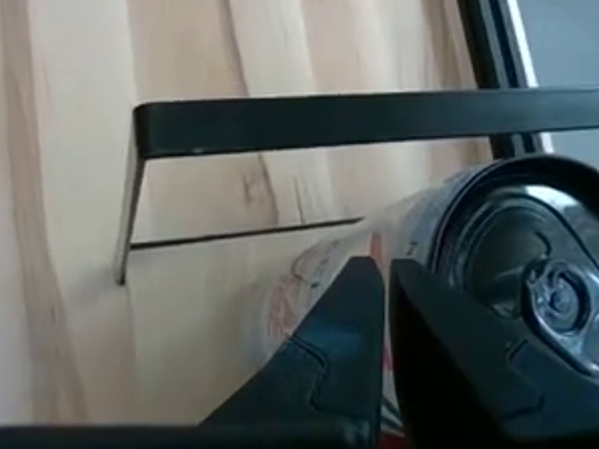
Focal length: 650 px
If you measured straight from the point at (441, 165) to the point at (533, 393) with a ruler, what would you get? About 286 millimeters.
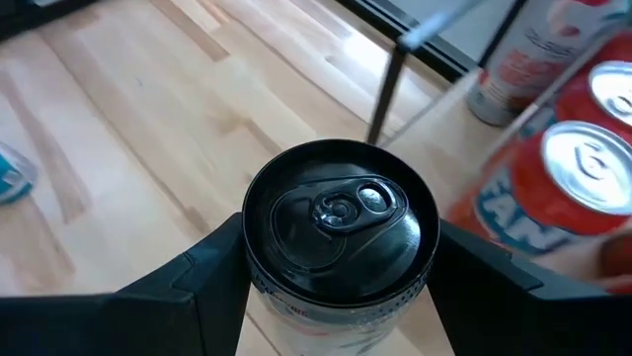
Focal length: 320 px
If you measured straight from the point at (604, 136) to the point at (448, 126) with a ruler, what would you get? About 155 millimeters.
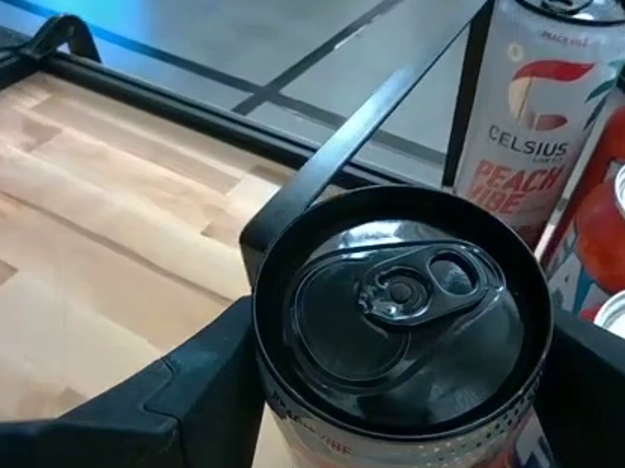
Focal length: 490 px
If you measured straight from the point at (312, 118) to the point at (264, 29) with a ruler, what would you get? About 769 millimeters.
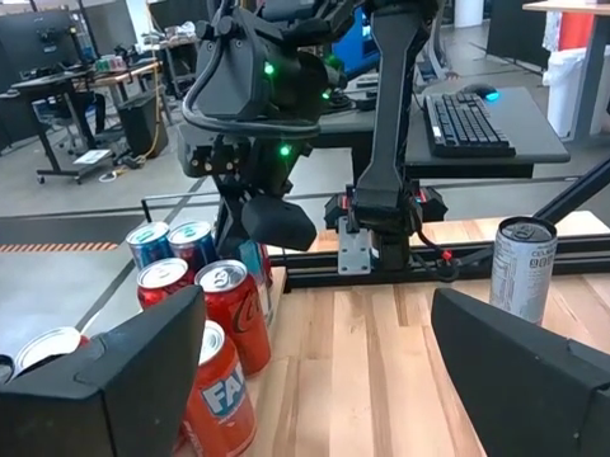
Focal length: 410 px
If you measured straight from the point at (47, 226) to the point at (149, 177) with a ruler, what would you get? About 999 millimeters.
